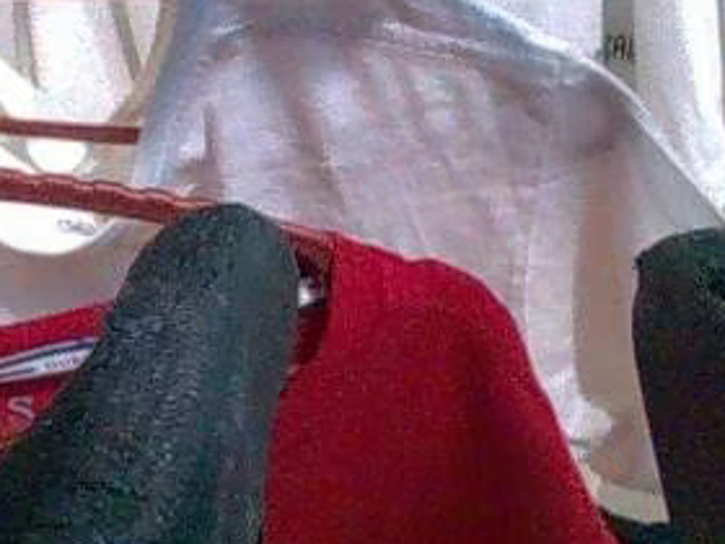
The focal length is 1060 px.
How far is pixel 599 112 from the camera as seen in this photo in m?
0.316

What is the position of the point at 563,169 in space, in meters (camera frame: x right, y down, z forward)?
(0.063, -0.032, 0.330)

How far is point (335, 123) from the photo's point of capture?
0.320 meters

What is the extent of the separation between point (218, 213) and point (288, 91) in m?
0.227

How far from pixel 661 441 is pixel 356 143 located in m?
0.236

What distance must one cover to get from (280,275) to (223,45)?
0.221 meters

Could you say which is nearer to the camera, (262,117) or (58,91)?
(262,117)

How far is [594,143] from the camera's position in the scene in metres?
0.324

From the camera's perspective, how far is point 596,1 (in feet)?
1.848

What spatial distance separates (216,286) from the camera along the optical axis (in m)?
0.082

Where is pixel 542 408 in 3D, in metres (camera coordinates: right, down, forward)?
(0.042, 0.032, 0.253)

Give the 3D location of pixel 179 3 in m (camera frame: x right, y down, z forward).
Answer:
(-0.051, -0.075, 0.290)

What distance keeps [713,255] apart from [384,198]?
0.812ft

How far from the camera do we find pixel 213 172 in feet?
1.061

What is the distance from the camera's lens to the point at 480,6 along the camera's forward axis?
0.298m

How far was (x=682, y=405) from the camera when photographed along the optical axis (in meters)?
0.090

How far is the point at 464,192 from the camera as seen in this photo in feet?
1.096

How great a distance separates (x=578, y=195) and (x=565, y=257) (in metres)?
0.024
